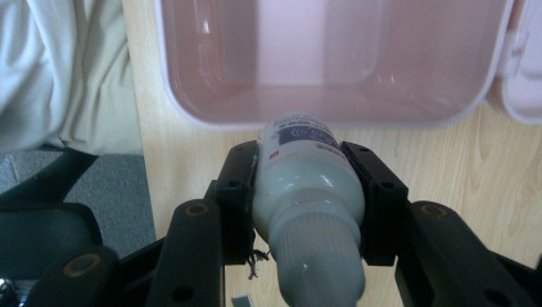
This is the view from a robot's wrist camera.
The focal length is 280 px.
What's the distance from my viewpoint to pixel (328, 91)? 25.1cm.
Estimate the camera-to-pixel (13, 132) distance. 28.8cm.
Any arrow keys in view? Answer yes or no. No.
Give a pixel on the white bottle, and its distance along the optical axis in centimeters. (307, 185), 7.2cm
